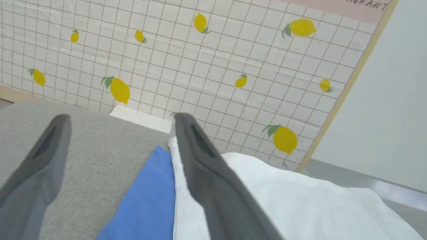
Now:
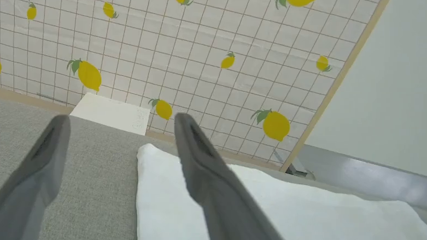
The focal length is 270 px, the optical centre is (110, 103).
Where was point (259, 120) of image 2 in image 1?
[269, 134]
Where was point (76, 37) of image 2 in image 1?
[110, 58]
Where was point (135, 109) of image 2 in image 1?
[158, 121]
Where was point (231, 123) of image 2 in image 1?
[244, 136]
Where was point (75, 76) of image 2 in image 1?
[107, 90]
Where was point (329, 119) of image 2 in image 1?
[338, 137]
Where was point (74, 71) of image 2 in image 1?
[107, 86]
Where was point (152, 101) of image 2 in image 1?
[173, 114]
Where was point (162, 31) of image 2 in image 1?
[184, 54]
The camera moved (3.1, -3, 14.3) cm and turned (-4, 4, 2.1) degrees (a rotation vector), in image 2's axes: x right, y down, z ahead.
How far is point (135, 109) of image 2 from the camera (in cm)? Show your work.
In image 1: (158, 121)
Lens distortion: small
Without the rotation = (158, 121) rotated by (4, -4, -2.1) degrees = (139, 101)
Shift in y = 101 − 109 = -8 px, too small to triangulate
Estimated depth ≈ 88.3 cm
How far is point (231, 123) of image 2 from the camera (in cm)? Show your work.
In image 1: (244, 136)
Lens distortion: small
Without the rotation = (244, 136) rotated by (4, -4, -2.1) degrees = (221, 112)
Shift in y = 112 − 123 = -11 px
Pixels from centre = 112 − 103 = 9 px
Depth = (focal length × move down − pixels from centre × move ahead) ÷ shift = (270 × (-3) − 9 × 14.3) ÷ (-11) = (-810 − 128.7) ÷ (-11) = -938.7 ÷ (-11) = 85.3 cm
